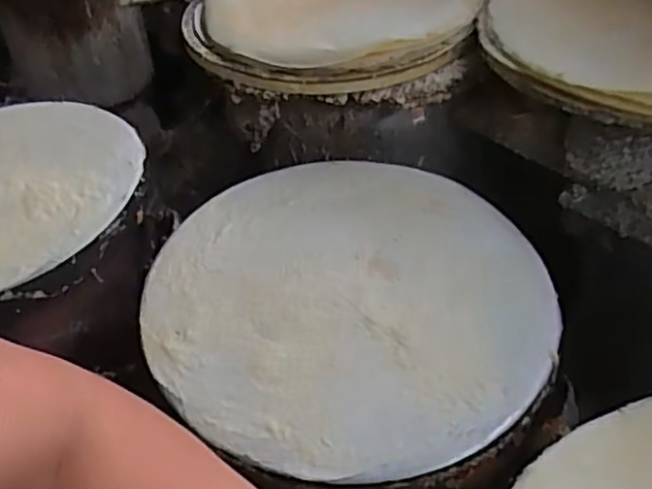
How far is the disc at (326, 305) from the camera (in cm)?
61.9
